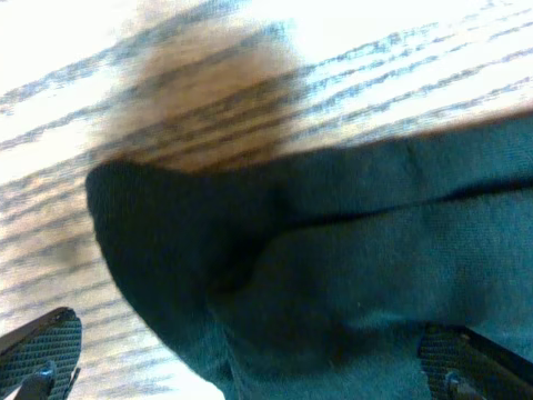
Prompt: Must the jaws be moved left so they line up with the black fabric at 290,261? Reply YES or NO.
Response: NO

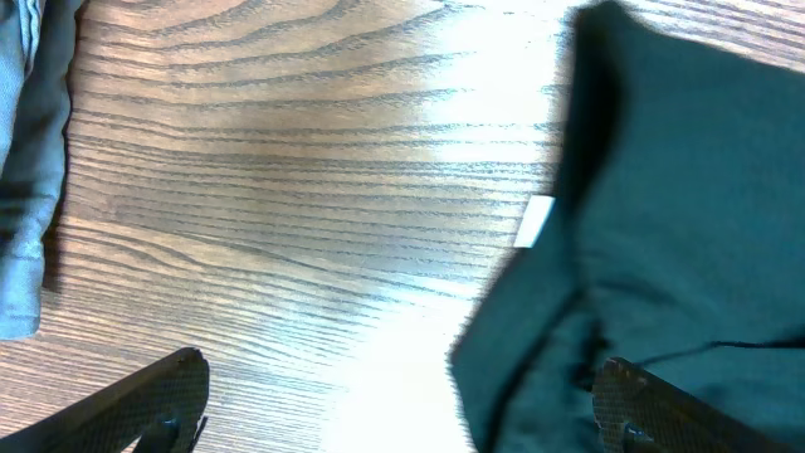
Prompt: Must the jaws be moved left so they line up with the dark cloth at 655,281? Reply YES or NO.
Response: NO

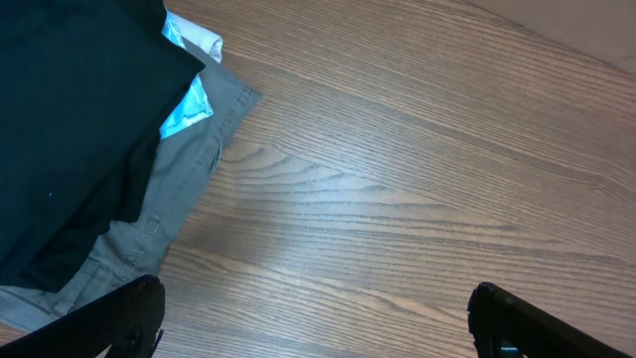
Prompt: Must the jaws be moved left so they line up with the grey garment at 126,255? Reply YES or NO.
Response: YES

